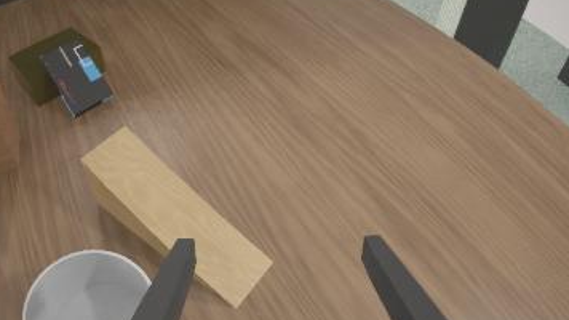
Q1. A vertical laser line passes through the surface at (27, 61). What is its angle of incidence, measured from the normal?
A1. 0 deg

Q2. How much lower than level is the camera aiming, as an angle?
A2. 46 deg

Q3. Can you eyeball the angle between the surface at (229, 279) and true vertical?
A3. 70 deg

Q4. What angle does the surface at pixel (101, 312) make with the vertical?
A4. 90 deg

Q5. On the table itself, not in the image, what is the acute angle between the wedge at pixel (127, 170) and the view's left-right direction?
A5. 32 deg

